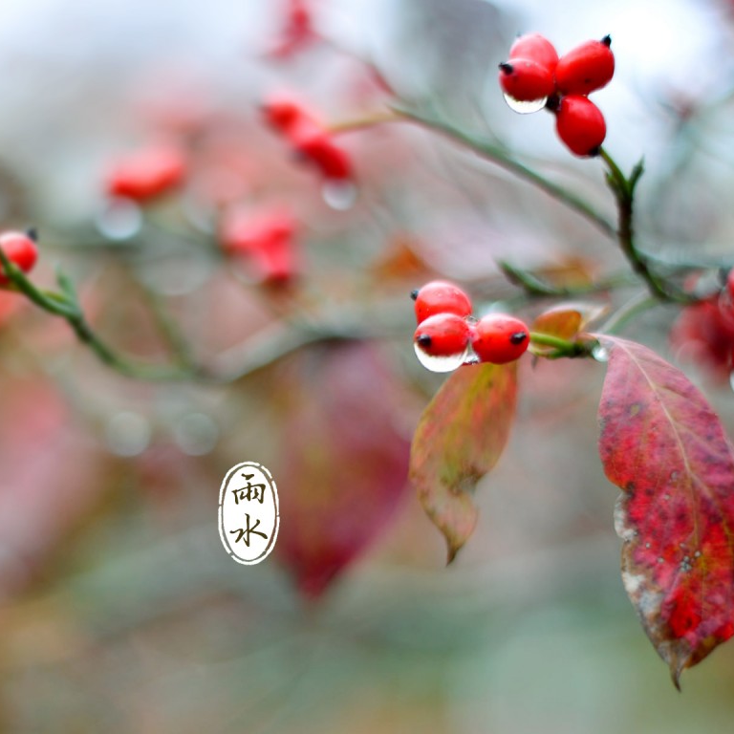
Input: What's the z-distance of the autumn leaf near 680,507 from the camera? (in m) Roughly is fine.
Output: approximately 0.18 metres
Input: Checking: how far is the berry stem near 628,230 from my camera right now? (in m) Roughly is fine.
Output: approximately 0.19 metres
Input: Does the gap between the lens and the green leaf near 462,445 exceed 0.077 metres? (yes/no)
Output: yes
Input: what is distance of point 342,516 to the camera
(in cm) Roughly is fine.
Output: approximately 29 centimetres
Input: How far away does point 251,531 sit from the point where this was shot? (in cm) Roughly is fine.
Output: approximately 26 centimetres
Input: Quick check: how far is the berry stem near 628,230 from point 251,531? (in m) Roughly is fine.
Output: approximately 0.11 metres
